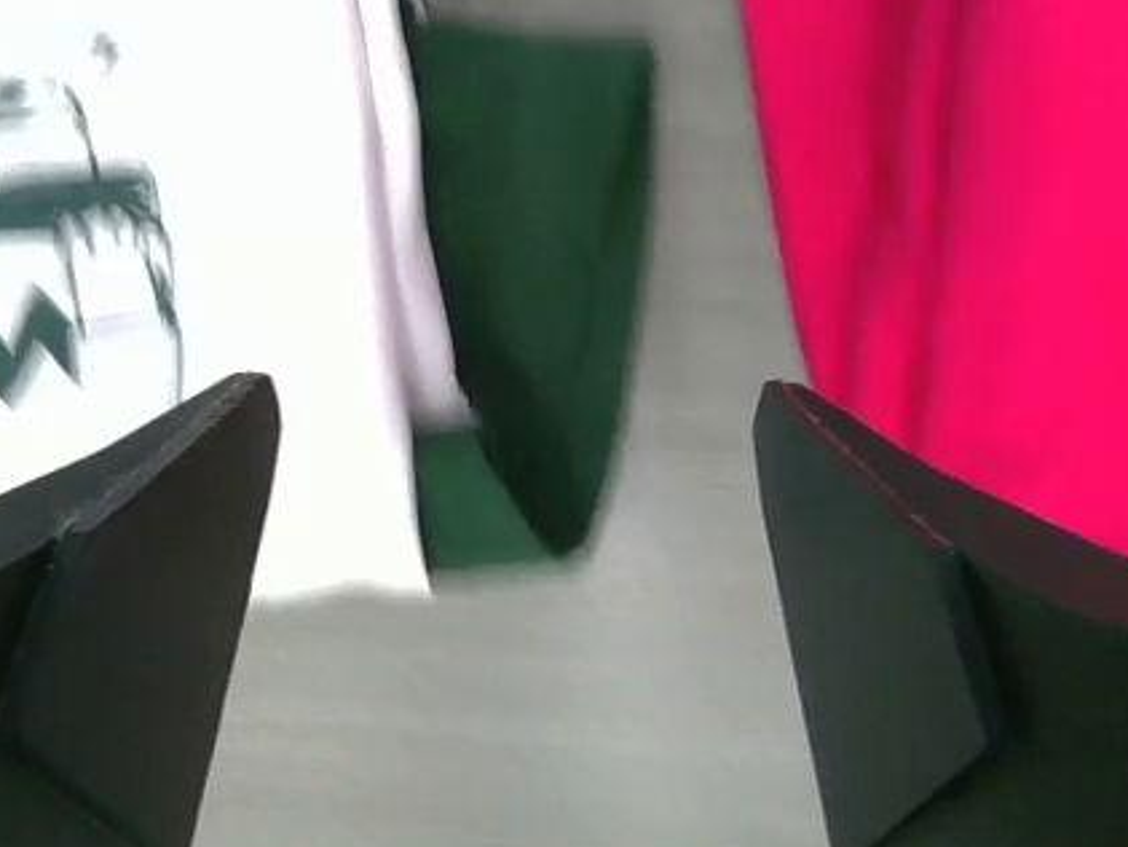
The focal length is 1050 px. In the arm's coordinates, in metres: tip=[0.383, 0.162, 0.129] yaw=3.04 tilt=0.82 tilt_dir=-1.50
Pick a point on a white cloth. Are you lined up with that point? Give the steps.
White cloth: pixel (46, 119)
Where the gripper would land if it went straight down: (592, 322)
Gap right in the picture ≈ -0.125 m
Gap up in the picture ≈ 0.047 m
Picture right, in the arm's axes = (cos(yaw), sin(yaw)) = (cos(3.04), sin(3.04)) = (-0.995, 0.101)
Picture up, in the arm's axes = (-sin(yaw), cos(yaw)) = (-0.101, -0.995)
Move = gap right × picture right + gap up × picture up = -0.125 × (-0.995, 0.101) + 0.047 × (-0.101, -0.995) = (0.120, -0.059) m
Goal = tip + move = (0.383, 0.162) + (0.120, -0.059) = (0.503, 0.103) m
Length of the move = √(0.120² + (-0.059)²) = 0.134 m
Lined up (within 0.02 m)? 0.134 ≥ 0.02, so no
